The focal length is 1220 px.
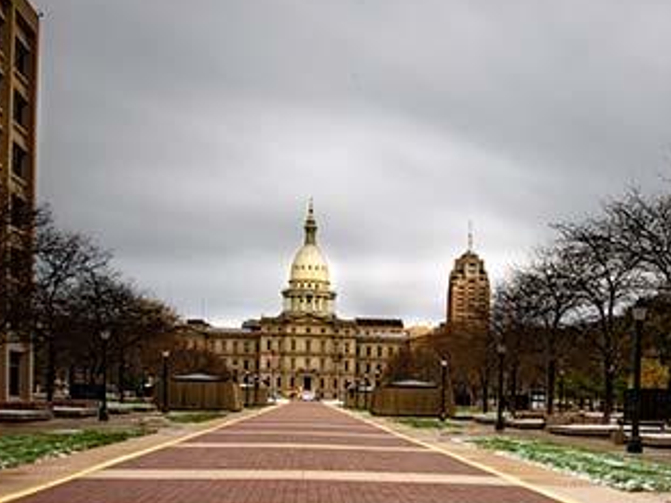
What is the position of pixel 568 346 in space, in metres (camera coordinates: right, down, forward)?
(11.69, 4.76, 60.47)

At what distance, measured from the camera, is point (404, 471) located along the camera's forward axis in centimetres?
1989

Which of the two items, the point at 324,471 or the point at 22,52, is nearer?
the point at 324,471

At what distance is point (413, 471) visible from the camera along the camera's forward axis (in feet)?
65.5

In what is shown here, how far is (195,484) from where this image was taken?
16.5m

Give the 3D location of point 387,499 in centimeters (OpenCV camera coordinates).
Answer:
(64, 302, 1481)

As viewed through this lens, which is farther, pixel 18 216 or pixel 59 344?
pixel 59 344

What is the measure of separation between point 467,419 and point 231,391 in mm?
17584

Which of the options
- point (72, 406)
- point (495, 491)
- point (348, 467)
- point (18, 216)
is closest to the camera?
point (495, 491)

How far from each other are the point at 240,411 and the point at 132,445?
49.3 meters

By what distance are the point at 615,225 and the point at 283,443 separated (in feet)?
49.1

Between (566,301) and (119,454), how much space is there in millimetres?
27998

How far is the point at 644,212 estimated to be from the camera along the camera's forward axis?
40.1 metres

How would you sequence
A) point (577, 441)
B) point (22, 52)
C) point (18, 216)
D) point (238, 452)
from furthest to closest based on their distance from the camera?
1. point (22, 52)
2. point (18, 216)
3. point (577, 441)
4. point (238, 452)

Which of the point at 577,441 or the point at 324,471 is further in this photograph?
the point at 577,441

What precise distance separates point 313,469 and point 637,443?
12.2 meters

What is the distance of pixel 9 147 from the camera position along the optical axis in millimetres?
71731

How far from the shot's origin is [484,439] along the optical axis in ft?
114

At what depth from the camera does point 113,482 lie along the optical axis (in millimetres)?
16738

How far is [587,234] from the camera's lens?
38.2 m

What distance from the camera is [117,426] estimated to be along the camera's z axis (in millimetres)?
41820

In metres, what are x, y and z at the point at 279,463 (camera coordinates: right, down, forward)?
(-0.97, 3.69, 21.33)

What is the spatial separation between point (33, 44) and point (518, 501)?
2733 inches
